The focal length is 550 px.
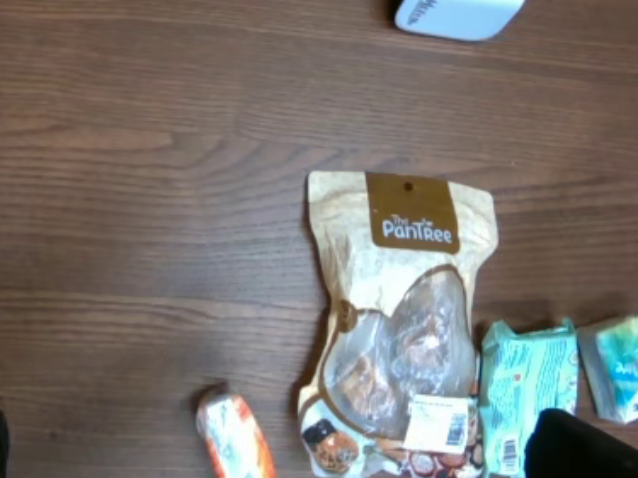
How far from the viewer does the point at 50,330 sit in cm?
37.2

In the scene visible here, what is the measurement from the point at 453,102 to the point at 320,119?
11.4 centimetres

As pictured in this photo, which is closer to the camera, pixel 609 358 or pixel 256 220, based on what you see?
pixel 256 220

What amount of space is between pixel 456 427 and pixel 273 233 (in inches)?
7.59

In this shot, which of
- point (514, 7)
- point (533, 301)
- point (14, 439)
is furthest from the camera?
point (533, 301)

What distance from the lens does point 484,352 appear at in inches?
16.86

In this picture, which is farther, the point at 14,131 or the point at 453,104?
the point at 453,104

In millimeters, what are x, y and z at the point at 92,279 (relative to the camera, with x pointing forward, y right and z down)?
(383, -163, 29)

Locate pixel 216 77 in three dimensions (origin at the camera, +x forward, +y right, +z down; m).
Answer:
(0.420, -0.079, -0.125)

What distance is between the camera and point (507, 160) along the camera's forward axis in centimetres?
47.4

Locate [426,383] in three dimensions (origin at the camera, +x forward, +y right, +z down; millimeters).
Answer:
(402, 75, 102)

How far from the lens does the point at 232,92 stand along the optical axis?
0.42 metres

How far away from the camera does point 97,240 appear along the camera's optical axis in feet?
1.27

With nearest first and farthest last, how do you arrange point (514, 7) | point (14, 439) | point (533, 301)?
point (14, 439) < point (514, 7) < point (533, 301)

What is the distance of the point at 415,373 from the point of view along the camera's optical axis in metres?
0.40

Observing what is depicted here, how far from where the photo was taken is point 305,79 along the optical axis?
0.44 metres

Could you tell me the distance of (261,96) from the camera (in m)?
0.43

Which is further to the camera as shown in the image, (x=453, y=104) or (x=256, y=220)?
(x=453, y=104)

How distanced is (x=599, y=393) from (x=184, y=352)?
1.063 feet

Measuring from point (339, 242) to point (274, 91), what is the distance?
131 mm

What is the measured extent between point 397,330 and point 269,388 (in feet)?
0.34

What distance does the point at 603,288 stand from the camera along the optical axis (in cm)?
48.3

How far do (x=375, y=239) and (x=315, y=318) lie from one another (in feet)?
0.25
